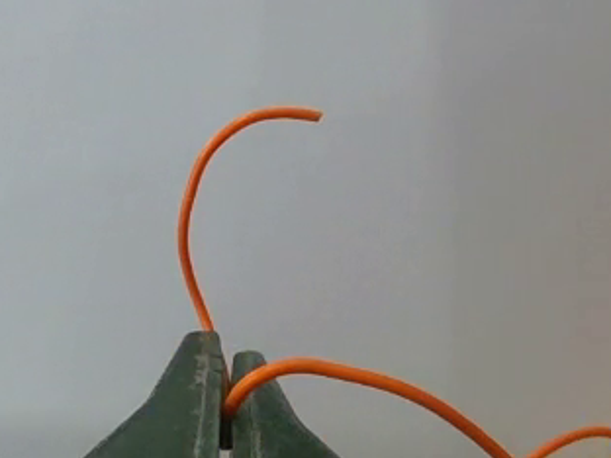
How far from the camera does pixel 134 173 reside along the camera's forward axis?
0.711 meters

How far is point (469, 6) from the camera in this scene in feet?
2.622

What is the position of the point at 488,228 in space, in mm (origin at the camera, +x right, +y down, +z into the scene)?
(175, 0, 837)

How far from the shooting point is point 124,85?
2.295 ft

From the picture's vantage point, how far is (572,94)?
2.785 ft

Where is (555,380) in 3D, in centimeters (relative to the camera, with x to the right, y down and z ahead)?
(25.4, 15.6, 88.8)

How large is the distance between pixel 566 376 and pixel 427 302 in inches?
7.27

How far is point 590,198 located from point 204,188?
1.298 feet

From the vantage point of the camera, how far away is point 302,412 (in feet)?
2.611

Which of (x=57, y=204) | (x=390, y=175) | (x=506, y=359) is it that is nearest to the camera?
(x=57, y=204)

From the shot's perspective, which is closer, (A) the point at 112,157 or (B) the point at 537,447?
(A) the point at 112,157

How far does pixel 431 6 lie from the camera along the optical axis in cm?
78.7

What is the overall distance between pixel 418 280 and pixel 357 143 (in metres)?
0.146

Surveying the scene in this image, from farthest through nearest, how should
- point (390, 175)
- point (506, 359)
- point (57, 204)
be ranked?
point (506, 359)
point (390, 175)
point (57, 204)

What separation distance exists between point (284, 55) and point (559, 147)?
29.5 cm

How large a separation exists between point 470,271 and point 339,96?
0.711ft

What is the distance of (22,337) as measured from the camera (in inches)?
27.39

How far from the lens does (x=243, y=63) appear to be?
73.3 centimetres

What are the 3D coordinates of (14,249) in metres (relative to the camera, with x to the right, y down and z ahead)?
(-0.242, 0.017, 0.684)

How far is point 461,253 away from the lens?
2.724 ft

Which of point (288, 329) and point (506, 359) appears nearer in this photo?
point (288, 329)

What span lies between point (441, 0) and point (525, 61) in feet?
0.345
